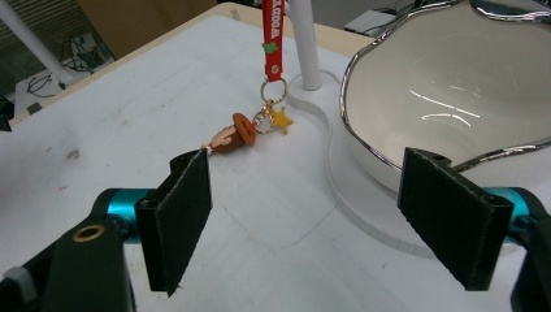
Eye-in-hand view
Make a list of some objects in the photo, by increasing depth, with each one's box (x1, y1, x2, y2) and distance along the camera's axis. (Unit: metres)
1. white ceramic bowl: [340, 1, 551, 191], 0.210 m
2. keychain with red strap: [203, 0, 292, 153], 0.268 m

